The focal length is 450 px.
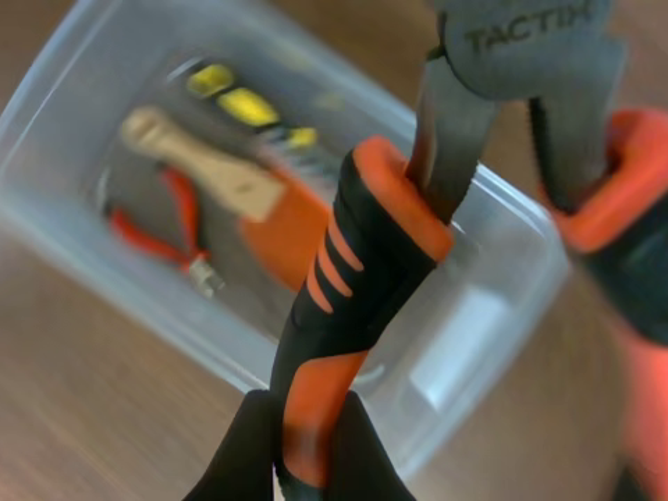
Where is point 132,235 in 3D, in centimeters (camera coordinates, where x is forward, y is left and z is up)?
(35.2, 16.3, 1.2)

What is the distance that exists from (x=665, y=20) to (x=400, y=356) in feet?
1.125

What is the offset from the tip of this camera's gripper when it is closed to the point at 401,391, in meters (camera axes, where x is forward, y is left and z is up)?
(0.273, -0.061, -0.079)

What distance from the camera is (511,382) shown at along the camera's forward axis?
0.374 m

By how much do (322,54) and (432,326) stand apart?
0.235 meters

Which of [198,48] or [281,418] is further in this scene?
[198,48]

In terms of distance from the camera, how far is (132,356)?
1.157 ft

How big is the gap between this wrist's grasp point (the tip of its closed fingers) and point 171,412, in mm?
304

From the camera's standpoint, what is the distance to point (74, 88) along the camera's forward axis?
35.1 cm

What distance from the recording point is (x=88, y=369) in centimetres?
35.0

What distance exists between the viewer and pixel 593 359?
0.378m

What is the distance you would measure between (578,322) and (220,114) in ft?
1.085

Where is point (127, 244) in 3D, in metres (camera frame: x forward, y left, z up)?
(0.352, 0.167, 0.005)

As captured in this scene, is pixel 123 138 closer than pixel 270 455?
No

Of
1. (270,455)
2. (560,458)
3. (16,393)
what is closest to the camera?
(270,455)

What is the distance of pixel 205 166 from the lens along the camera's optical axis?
0.351 metres

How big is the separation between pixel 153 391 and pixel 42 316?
0.110 meters

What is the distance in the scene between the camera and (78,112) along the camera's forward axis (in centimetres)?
35.1

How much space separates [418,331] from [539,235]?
0.406ft

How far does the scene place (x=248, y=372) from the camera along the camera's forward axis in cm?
35.9

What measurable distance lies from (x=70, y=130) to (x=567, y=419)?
46.5 cm

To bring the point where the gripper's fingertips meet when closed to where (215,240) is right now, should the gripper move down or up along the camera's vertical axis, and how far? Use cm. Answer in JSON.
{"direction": "up", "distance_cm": 4.3}

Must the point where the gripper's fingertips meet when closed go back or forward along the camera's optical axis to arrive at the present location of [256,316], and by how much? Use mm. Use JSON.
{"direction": "forward", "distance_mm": 264}

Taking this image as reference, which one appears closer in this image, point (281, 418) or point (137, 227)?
point (281, 418)

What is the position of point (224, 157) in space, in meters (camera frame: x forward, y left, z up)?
(0.353, 0.087, 0.074)

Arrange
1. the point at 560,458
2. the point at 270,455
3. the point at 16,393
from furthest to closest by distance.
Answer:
1. the point at 560,458
2. the point at 16,393
3. the point at 270,455

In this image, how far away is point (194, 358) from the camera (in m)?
0.356
